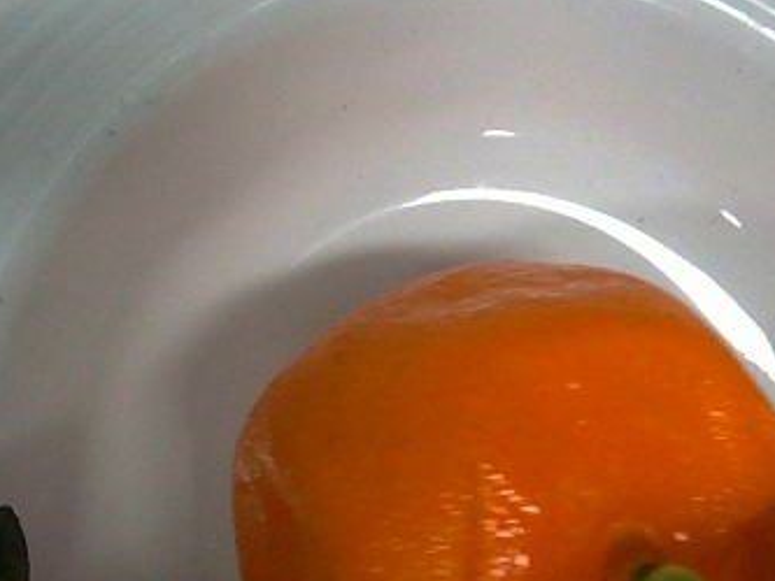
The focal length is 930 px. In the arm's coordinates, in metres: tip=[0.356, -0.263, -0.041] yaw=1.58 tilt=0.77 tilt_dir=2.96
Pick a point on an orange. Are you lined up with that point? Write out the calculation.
Orange: pixel (515, 551)
Going straight down, the gripper lands at: (420, 546)
Error right in the image ≈ 0.004 m
Error up in the image ≈ -0.001 m
Image right, in the arm's axes = (cos(yaw), sin(yaw)) = (cos(1.58), sin(1.58)) = (-0.009, 1.000)
Image up, in the arm's axes = (-sin(yaw), cos(yaw)) = (-1.000, -0.009)
Move = error right × image right + error up × image up = 0.004 × (-0.009, 1.000) + (-0.001) × (-1.000, -0.009) = (0.001, 0.004) m
Target = tip + move = (0.356, -0.263) + (0.001, 0.004) = (0.357, -0.259) m
Distance to move = √(0.001² + 0.004²) = 0.004 m
Lined up (within 0.02 m)? 0.004 < 0.02, so yes
